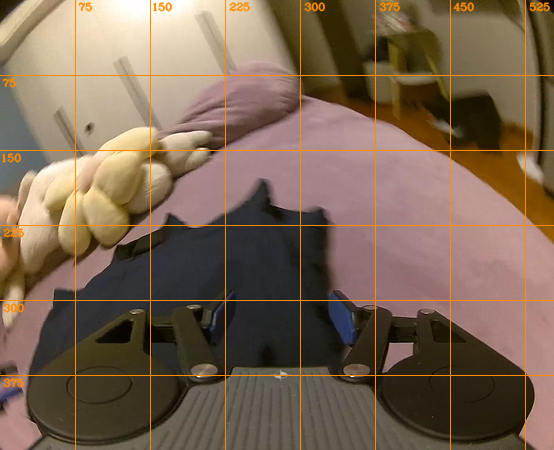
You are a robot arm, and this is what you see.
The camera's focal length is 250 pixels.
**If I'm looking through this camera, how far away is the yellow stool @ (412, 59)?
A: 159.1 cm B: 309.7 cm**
A

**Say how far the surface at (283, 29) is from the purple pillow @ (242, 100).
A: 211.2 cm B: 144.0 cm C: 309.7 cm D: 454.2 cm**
C

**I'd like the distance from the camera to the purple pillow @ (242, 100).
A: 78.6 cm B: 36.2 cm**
A

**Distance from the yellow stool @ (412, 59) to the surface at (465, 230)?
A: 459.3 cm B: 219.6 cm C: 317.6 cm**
B

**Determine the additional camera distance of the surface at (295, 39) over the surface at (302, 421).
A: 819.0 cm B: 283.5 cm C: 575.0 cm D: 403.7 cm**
B

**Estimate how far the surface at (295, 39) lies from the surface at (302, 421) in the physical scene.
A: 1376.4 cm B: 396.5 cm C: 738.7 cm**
B

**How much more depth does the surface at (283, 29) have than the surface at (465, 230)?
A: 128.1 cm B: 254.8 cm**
B

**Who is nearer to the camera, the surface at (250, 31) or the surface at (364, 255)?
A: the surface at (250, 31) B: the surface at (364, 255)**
B

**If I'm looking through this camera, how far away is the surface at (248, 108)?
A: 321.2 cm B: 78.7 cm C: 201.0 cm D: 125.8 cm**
B

